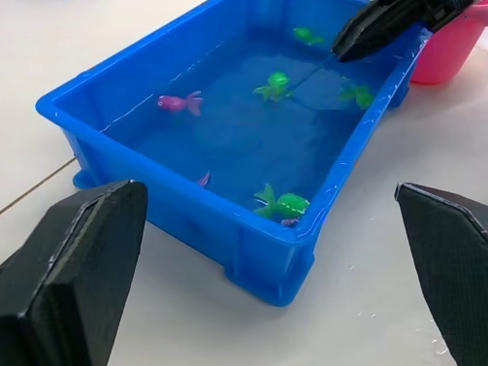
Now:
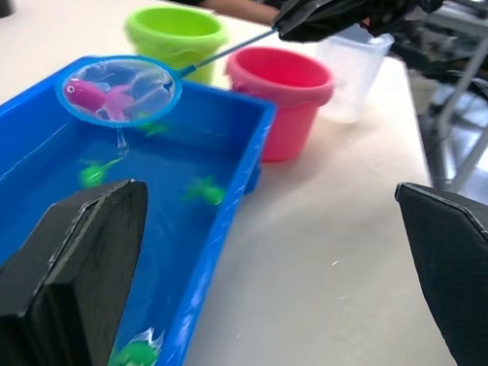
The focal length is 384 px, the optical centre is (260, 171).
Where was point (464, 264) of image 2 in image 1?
on the gripper
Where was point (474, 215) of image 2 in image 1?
on the gripper
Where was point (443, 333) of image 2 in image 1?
on the gripper
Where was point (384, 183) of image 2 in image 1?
out of view
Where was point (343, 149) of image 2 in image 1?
out of view
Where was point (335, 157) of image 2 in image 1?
out of view
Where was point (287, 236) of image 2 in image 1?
[429, 151]
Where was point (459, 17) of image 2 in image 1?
out of view
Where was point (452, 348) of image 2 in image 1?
on the gripper
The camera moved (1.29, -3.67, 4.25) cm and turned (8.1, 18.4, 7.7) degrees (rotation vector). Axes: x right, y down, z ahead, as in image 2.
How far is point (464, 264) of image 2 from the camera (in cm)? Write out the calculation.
Same point in image 1: it moves with the camera, so can't triangulate
Estimated depth ≈ 7.0 cm
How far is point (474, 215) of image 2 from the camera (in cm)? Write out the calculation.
Same point in image 1: it moves with the camera, so can't triangulate
Estimated depth ≈ 7.2 cm
